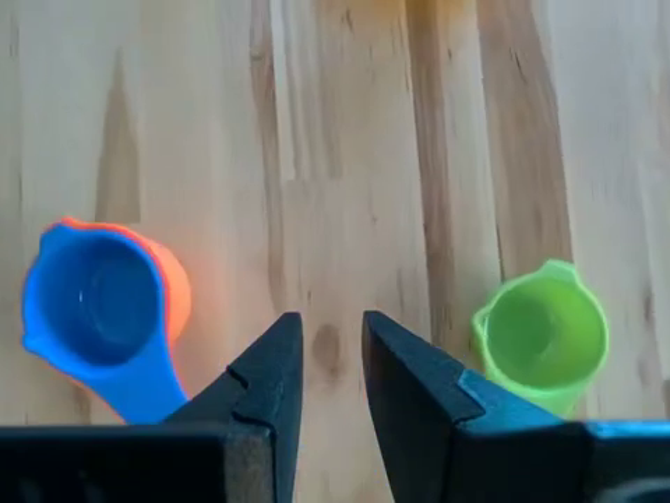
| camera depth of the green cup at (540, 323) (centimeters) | 26.6 |
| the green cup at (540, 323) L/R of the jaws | right |
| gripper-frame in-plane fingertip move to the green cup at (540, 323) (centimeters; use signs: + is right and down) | 13.6, 7.7 |
